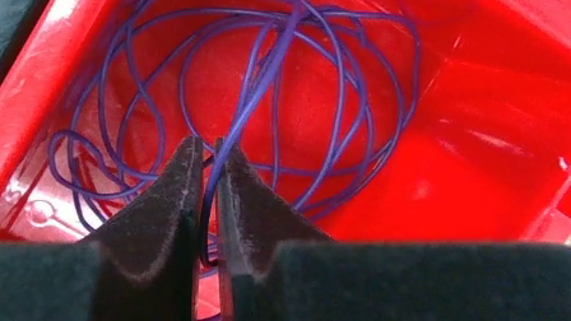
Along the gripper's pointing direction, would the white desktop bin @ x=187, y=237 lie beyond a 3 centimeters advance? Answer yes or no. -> no white desktop bin visible
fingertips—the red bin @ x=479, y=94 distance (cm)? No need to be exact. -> 8
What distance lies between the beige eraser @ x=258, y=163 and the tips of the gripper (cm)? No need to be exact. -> not in this picture
